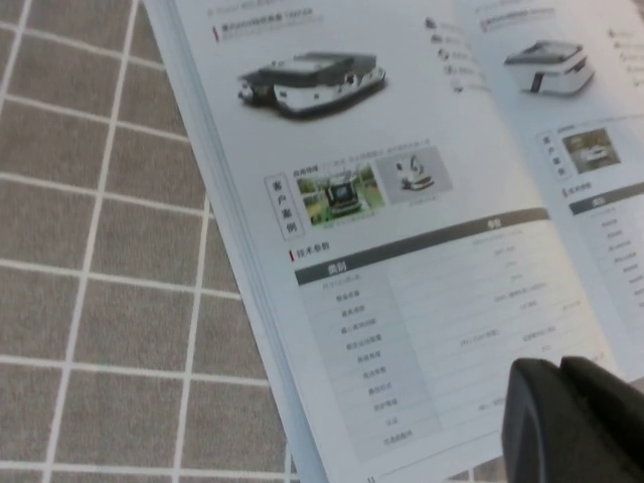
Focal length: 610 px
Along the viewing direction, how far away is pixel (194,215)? 29.2 centimetres.
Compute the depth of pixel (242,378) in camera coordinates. 27.4 centimetres.
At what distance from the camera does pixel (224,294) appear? 28.4 centimetres.
